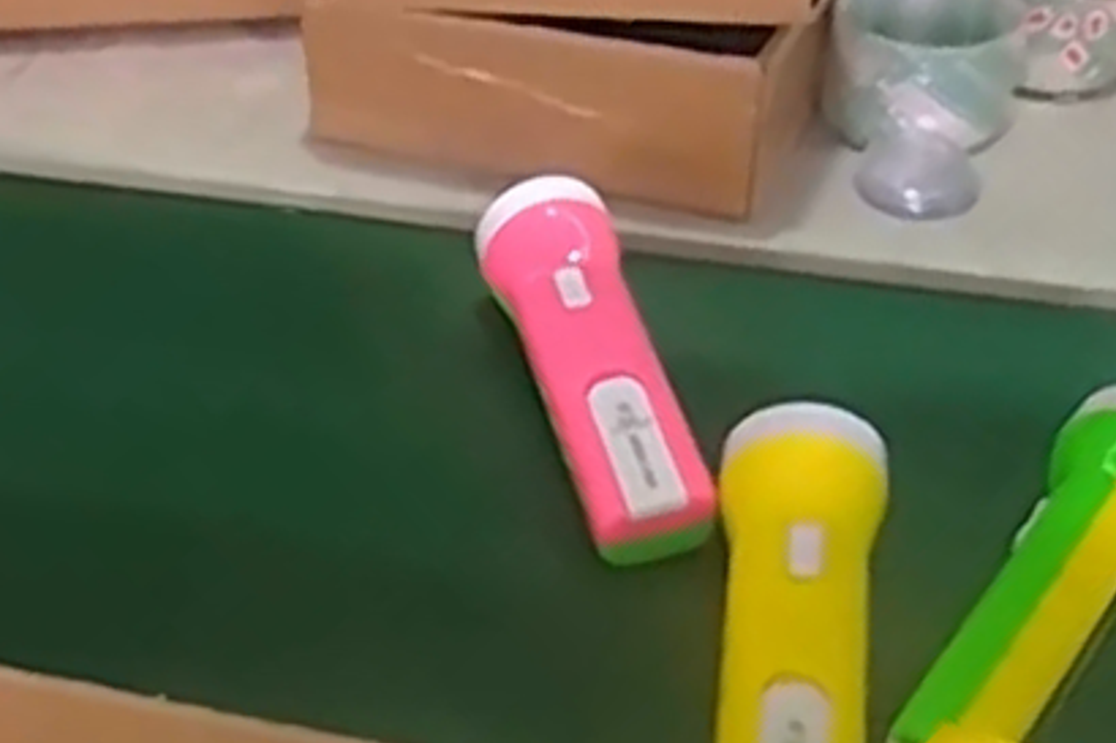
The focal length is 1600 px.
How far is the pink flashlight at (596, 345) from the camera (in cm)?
58.0
